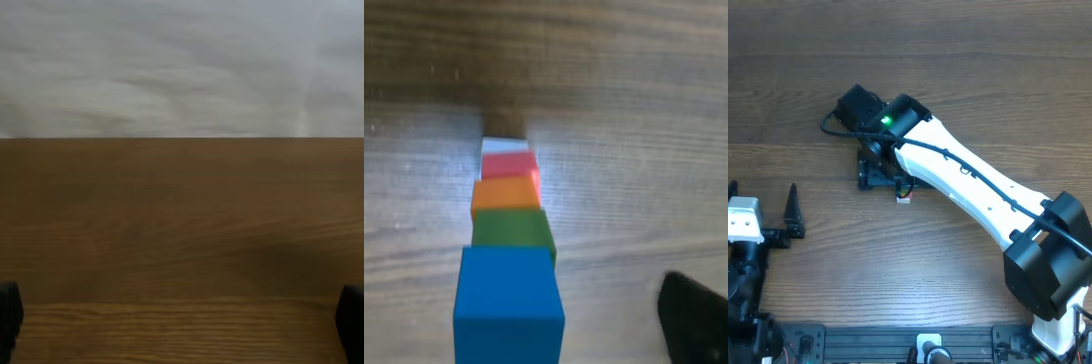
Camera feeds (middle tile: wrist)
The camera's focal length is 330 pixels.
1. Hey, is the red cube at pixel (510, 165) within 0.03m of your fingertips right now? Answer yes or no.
No.
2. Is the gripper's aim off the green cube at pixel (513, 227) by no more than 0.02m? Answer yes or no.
Yes.
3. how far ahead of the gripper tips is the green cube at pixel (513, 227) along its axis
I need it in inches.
~0.7in.
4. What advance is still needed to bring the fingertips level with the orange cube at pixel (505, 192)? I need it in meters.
~0.041m.
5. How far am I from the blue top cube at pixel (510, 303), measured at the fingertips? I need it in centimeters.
~2.3cm.
